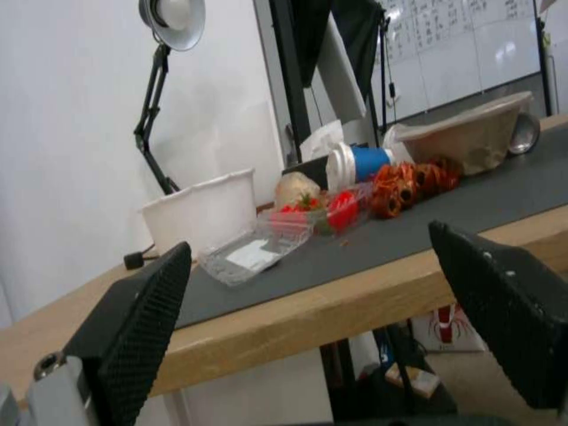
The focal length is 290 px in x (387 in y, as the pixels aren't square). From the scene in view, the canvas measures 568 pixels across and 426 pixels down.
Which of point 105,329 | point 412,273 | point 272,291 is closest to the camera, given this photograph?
point 105,329

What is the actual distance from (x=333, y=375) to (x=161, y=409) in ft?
2.266

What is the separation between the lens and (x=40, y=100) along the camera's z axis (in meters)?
0.861

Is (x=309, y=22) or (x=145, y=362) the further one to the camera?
(x=309, y=22)

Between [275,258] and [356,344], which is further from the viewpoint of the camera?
[356,344]

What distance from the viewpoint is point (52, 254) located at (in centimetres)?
91.0

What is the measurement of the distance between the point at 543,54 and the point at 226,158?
121.31 inches

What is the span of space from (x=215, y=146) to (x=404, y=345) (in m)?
1.113

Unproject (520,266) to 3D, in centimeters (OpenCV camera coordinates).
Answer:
(6.8, 1.1, 8.4)

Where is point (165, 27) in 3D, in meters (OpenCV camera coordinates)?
(-0.236, -0.281, 0.563)

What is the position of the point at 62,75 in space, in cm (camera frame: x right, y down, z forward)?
(-66.9, -32.1, 85.4)

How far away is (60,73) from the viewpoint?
85.3 centimetres

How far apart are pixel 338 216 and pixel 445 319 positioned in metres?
1.242

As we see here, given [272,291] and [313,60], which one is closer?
[272,291]

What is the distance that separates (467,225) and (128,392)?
26.5 centimetres

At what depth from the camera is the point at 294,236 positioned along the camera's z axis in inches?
13.86

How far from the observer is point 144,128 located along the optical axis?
0.764m

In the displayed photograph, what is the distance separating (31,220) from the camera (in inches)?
35.37

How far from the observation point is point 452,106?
9.275 feet

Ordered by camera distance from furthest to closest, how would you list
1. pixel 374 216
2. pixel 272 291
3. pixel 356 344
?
pixel 356 344 → pixel 374 216 → pixel 272 291

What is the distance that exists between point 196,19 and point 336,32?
88.1cm

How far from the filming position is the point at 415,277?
0.659 feet

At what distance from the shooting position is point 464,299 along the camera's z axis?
10.2cm
